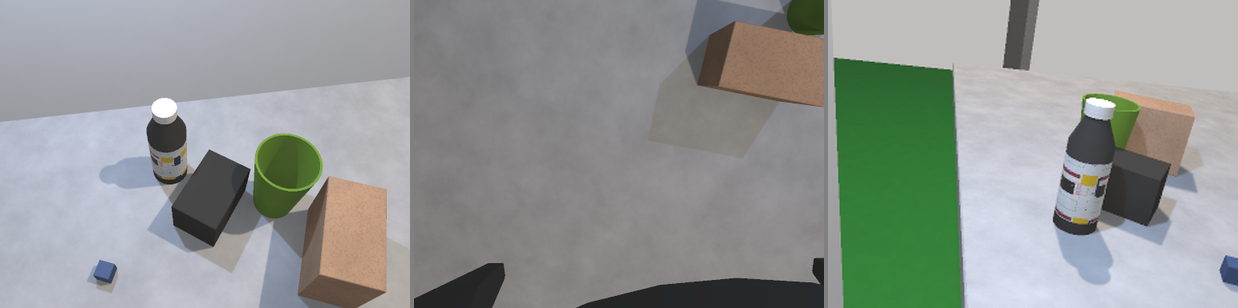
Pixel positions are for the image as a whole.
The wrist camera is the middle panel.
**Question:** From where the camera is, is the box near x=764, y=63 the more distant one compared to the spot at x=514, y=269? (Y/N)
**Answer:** N

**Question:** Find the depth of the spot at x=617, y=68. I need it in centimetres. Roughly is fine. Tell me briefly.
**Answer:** The depth of the spot at x=617, y=68 is 42 centimetres.

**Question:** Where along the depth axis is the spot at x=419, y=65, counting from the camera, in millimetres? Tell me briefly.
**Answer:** Looking through the camera, the spot at x=419, y=65 is about 424 millimetres away.

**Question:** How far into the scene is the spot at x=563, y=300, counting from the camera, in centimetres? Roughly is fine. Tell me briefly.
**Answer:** The z-distance from the camera to the spot at x=563, y=300 is 51 centimetres.

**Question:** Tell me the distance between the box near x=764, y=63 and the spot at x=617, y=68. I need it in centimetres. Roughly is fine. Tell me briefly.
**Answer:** Between the box near x=764, y=63 and the spot at x=617, y=68, the distance is 19 centimetres.

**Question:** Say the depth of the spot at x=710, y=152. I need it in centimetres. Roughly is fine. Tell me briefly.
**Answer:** From the viewpoint of this photo, the spot at x=710, y=152 is 45 centimetres away.

